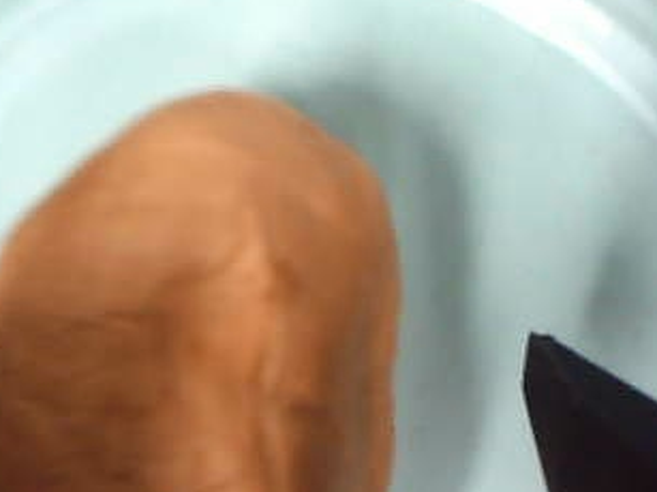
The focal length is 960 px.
The z-distance from the camera to the spot at x=178, y=148 is 0.109 m.
From where the picture was taken, the spot at x=195, y=257 is about 0.105 m away.
Between the spot at x=465, y=112 and the spot at x=625, y=431, the one lying at greater depth is the spot at x=465, y=112.
The distance from the camera to the spot at x=202, y=16 is 0.162 m.
Comparing the spot at x=619, y=463 and the spot at x=559, y=101, the more distant object is the spot at x=559, y=101.
The spot at x=178, y=148 and the spot at x=195, y=257 sit about 0.014 m from each other.
Taking depth into account, the spot at x=465, y=112 and the spot at x=619, y=463 are 0.067 m apart.
